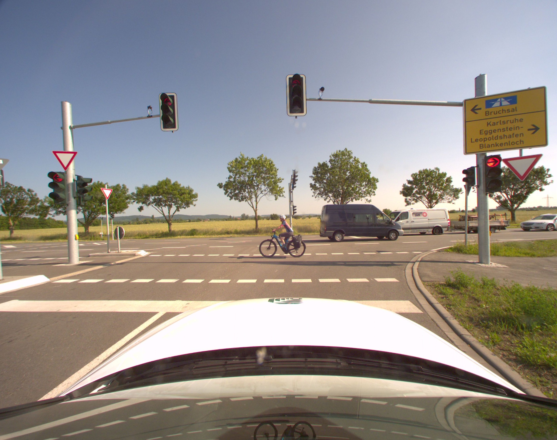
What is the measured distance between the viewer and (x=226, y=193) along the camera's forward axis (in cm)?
3180

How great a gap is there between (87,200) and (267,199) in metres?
24.6

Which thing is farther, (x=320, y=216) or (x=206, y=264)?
(x=320, y=216)

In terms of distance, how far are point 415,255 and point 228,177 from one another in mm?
27772

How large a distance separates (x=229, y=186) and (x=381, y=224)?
2201 centimetres

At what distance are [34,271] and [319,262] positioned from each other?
9.27m

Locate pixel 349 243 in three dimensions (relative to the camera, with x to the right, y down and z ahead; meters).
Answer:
(4.22, 1.52, 13.14)

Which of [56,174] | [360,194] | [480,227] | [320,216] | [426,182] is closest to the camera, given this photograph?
[56,174]

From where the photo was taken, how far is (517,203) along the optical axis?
112 ft

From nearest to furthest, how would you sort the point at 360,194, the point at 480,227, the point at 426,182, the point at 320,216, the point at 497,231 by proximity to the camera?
the point at 320,216 → the point at 480,227 → the point at 497,231 → the point at 360,194 → the point at 426,182

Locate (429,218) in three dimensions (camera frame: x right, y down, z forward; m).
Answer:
(12.48, -0.02, 17.67)

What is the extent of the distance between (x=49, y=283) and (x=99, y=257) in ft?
15.9

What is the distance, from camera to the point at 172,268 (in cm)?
690

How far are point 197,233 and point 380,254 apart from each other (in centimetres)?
3083

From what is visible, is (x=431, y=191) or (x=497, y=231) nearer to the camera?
(x=497, y=231)

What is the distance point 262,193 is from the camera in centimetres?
3293

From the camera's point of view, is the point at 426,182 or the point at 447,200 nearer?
the point at 447,200

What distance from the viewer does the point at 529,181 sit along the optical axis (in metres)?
31.3

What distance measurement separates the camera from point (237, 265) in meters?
7.11

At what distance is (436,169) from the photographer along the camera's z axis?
3217 centimetres

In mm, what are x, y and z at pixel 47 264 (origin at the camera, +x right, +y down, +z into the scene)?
(-9074, 1736, 8050)

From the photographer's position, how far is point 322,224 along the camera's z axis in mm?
14269

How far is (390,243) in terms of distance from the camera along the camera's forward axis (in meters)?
12.2
